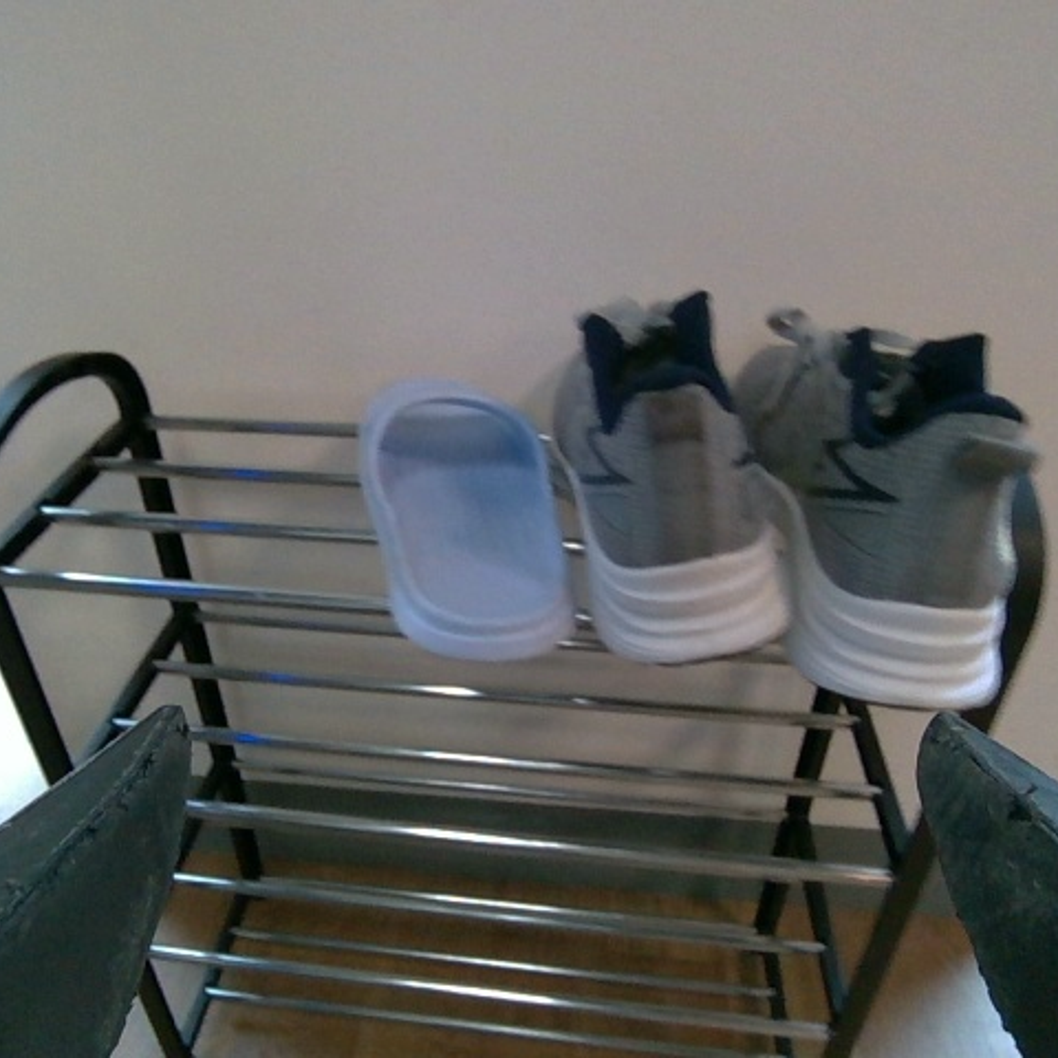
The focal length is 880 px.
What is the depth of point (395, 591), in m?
0.421
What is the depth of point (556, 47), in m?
0.479
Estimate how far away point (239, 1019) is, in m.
0.790
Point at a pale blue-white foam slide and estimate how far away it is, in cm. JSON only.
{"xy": [455, 483], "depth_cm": 44.7}
